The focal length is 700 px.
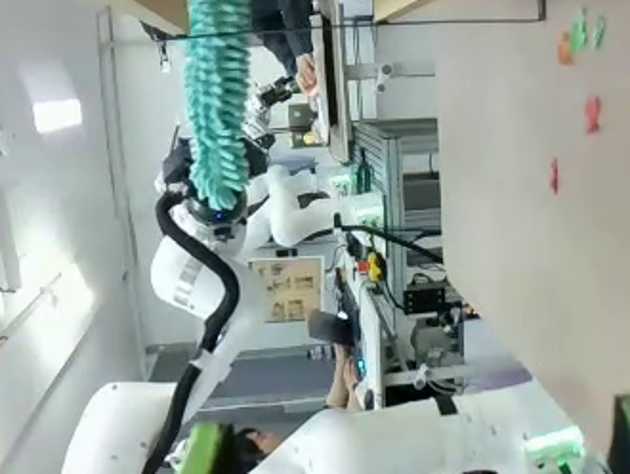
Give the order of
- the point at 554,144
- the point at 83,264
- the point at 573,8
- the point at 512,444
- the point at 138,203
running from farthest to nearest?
the point at 138,203, the point at 83,264, the point at 512,444, the point at 554,144, the point at 573,8

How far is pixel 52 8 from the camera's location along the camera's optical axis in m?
4.532

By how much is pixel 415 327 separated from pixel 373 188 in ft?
1.788

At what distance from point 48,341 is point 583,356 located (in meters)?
4.023

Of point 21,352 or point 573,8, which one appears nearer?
point 573,8

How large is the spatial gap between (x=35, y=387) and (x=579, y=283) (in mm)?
3756

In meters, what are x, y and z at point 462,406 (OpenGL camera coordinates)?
(0.198, -0.228, -0.904)

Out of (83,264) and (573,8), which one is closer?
(573,8)

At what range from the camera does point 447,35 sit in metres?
0.919

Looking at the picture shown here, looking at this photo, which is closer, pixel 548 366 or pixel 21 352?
pixel 548 366

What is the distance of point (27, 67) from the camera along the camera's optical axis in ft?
13.424

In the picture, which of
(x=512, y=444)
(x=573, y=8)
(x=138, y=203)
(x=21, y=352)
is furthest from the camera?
(x=138, y=203)

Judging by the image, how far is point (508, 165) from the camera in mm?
718

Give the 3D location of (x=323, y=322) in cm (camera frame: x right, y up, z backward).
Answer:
(3.9, -39.7, -322.9)

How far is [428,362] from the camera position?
2512 millimetres

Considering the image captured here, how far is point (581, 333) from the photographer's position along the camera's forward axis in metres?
0.572

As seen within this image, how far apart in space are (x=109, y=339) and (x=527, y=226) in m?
5.100

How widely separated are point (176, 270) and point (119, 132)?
5340 mm

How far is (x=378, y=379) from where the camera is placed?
7.923 ft

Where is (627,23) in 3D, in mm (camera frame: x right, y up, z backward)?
(215, 147, -432)

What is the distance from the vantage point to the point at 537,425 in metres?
0.861

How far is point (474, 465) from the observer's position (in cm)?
87.6

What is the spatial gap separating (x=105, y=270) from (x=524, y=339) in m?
5.083
